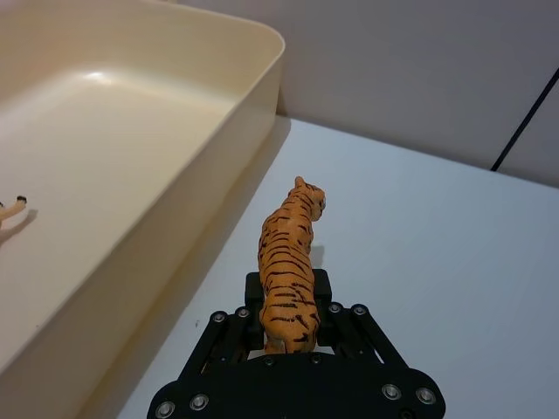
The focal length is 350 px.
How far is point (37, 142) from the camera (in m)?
0.293
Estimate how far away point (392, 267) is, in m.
0.233
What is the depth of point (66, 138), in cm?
30.0
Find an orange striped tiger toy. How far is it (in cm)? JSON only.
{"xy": [287, 263], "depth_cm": 15.4}
